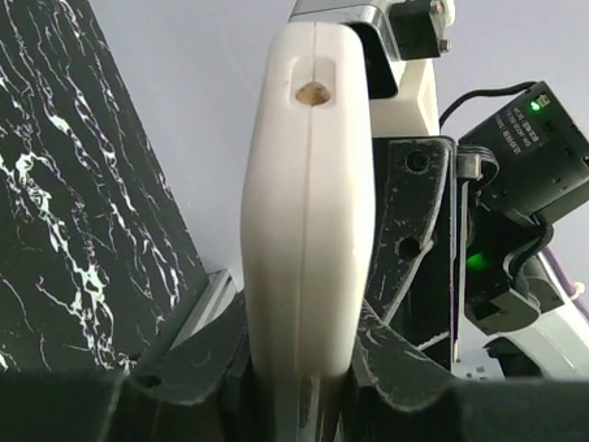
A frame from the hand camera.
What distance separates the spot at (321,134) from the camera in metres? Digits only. 0.069
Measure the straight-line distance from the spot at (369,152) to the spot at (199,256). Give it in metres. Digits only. 0.733
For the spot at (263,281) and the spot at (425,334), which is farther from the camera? spot at (425,334)
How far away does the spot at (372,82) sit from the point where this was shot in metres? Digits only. 0.206
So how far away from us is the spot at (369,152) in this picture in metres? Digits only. 0.072
